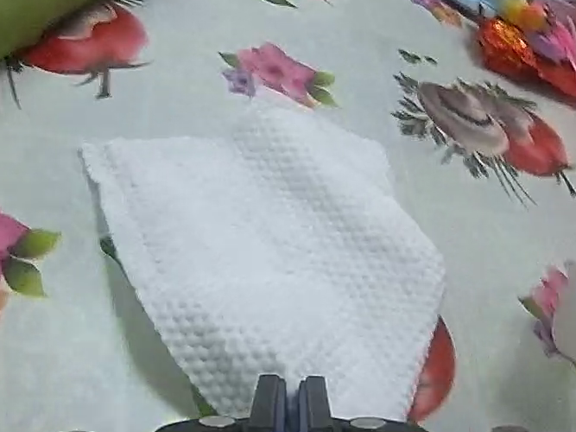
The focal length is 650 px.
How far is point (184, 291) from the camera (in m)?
0.194
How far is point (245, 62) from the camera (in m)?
0.306
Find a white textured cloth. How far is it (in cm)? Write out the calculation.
Location: (267, 246)
Opposite edges: (148, 316), (412, 220)
Apparent size = sqrt((412 - 148)^2 + (316 - 220)^2) = 281 px
Physical size ≈ 9.5 cm
Distance from the camera = focal length * physical size / apparent size = 650 * 9.5 / 281 = 22.0 cm
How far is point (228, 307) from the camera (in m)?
0.188
